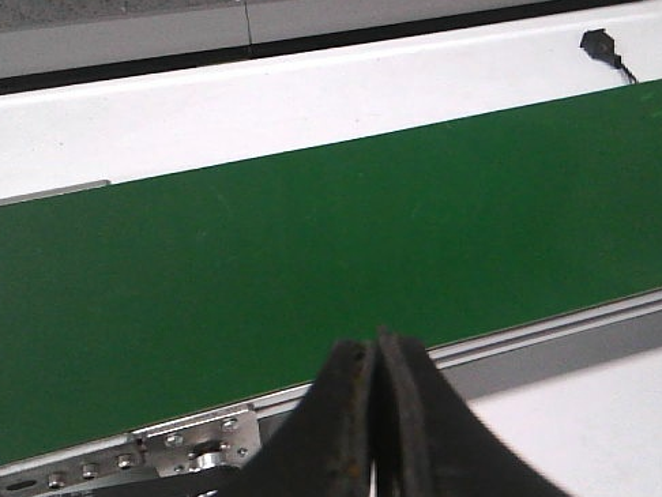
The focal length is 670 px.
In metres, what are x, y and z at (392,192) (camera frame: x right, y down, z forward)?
(0.035, -0.032, 0.377)

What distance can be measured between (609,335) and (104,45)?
0.42m

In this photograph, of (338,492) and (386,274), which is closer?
(338,492)

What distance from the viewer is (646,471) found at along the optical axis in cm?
34.6

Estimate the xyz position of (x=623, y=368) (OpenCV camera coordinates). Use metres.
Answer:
(0.169, 0.069, 0.381)

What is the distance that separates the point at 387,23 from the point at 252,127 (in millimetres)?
158

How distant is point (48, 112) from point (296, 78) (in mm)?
191

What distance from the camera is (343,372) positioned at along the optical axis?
104 millimetres

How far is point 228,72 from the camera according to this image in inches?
21.72

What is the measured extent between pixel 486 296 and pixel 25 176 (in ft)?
1.11

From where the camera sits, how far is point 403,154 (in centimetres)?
39.4

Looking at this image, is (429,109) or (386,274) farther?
(429,109)

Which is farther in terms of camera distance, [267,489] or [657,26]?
[657,26]

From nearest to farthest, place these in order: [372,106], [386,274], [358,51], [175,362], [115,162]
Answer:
[175,362] < [386,274] < [115,162] < [372,106] < [358,51]

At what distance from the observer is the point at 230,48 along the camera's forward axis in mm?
555

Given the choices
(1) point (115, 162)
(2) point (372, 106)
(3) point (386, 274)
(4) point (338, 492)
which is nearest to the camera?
(4) point (338, 492)

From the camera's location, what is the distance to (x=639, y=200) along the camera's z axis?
36.8 centimetres

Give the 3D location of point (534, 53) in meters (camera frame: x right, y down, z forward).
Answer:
(0.174, -0.167, 0.561)

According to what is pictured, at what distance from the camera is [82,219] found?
1.221 feet

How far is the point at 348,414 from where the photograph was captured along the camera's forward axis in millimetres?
90

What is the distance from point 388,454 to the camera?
0.354 ft

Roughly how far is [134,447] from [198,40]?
0.35 m

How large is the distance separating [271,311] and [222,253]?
4.5 cm
